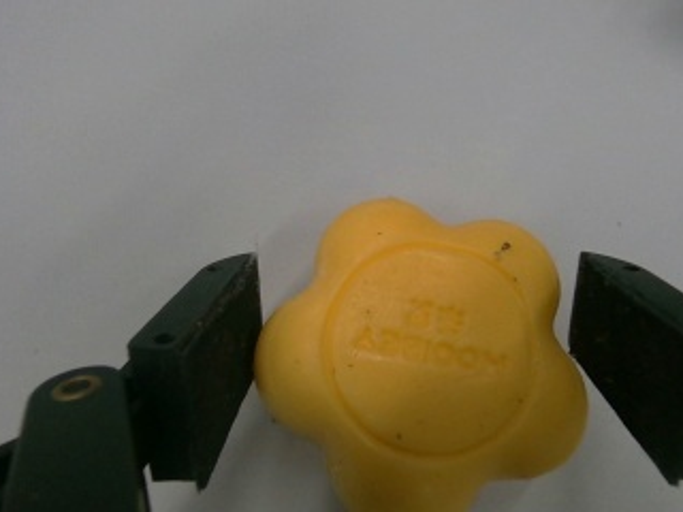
the spot at <267, 363> camera depth: 7.6 cm
line length the spot at <267, 363> to the spot at <353, 344>: 1.6 cm
camera range to the spot at <353, 344>: 8.4 cm
the spot at <159, 434> z distance from camera: 6.7 cm
